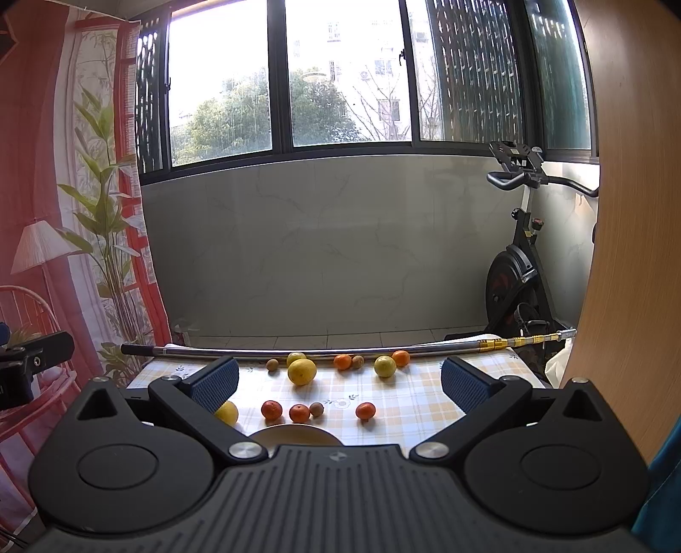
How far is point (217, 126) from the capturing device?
1620 millimetres

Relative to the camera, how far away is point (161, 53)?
1.403 meters

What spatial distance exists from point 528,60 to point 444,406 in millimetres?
1994

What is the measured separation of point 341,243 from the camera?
1658mm

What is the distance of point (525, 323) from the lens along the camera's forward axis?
0.890 metres

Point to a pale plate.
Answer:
[294,435]

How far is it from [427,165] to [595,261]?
47.76 inches

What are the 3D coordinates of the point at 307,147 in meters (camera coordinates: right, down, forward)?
(-0.168, -0.732, 1.638)

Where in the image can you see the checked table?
(426,409)

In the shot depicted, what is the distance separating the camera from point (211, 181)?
1573mm

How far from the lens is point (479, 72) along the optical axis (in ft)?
4.809

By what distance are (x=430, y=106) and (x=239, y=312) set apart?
1.629 metres

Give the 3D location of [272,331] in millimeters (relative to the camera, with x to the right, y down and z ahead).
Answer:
(-389, 300, 1847)

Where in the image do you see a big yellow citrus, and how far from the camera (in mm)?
[301, 371], 627 mm

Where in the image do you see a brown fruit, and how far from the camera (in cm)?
(316, 409), 54.9 cm

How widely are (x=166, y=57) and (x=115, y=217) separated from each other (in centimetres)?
132.6

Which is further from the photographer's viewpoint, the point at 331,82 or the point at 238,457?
the point at 331,82

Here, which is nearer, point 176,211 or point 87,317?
point 87,317

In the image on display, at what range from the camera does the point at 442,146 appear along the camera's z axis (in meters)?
1.555

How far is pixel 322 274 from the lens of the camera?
1718 millimetres

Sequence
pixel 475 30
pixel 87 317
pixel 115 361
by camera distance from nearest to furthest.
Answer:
pixel 87 317 → pixel 115 361 → pixel 475 30
